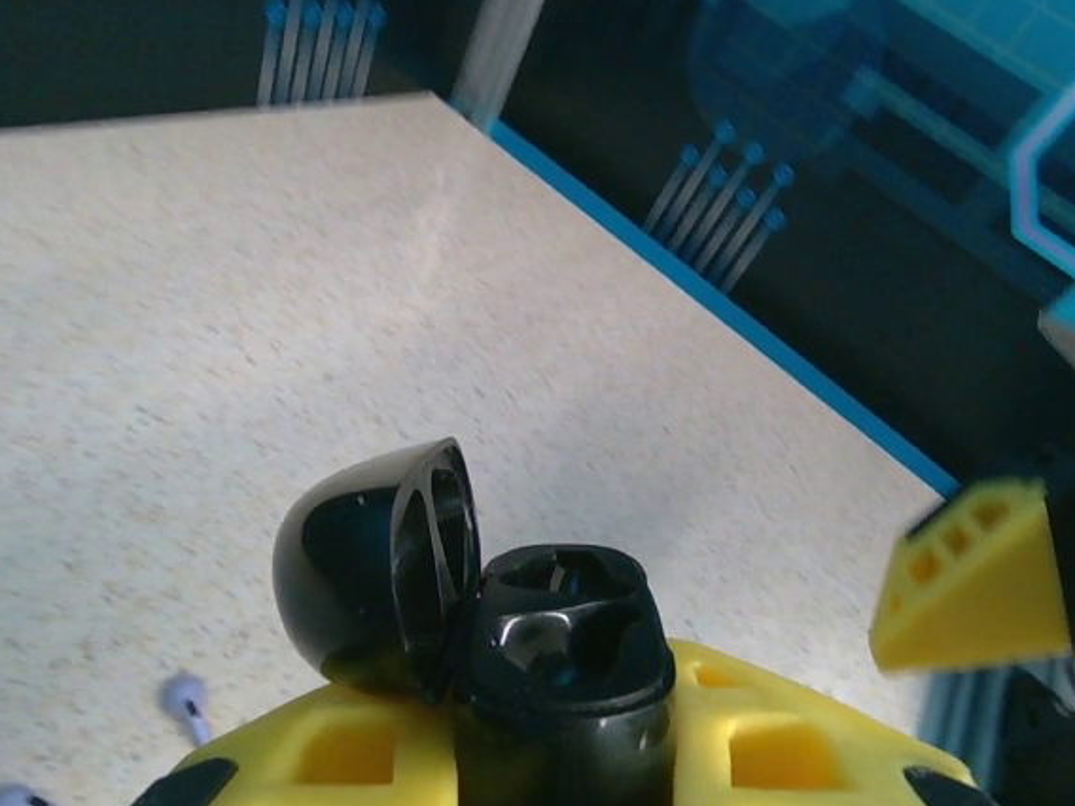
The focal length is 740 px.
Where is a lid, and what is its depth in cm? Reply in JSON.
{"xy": [377, 549], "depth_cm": 6.5}
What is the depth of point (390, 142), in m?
0.701
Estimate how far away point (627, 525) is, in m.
0.481
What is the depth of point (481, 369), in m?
0.527
